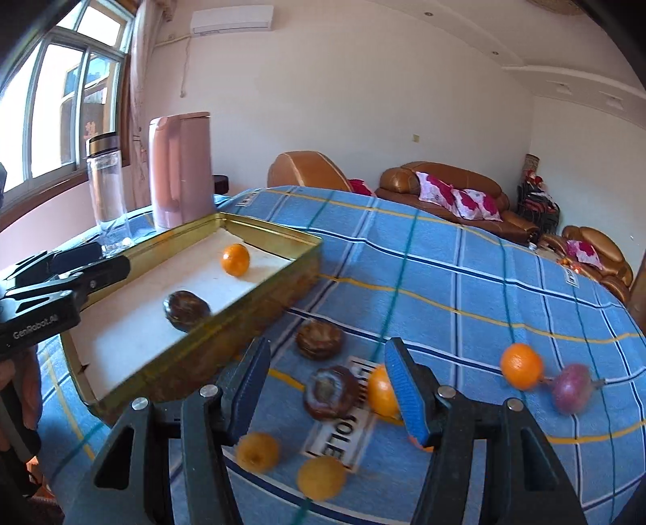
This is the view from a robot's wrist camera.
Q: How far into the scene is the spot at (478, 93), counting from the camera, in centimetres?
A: Approximately 214.4 centimetres.
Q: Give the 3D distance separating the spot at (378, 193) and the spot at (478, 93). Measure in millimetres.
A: Approximately 2214 millimetres.
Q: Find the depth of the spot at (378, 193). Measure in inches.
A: Approximately 95.9 inches.
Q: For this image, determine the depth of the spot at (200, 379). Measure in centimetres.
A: Approximately 16.0 centimetres.
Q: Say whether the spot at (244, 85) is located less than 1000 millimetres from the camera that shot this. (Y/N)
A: N.
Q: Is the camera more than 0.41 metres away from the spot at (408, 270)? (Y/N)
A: N.
